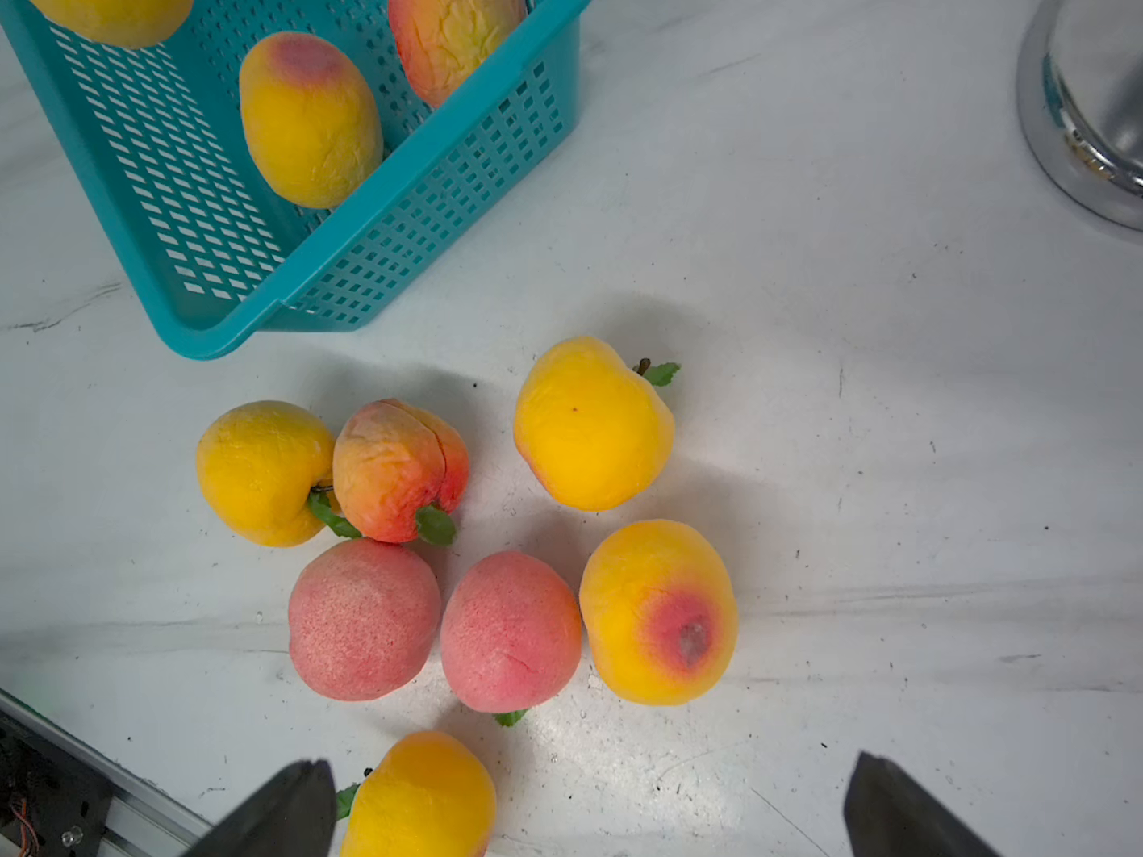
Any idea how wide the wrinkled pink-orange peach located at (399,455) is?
2.7 in.
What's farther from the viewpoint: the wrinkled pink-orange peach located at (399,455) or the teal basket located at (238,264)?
The teal basket.
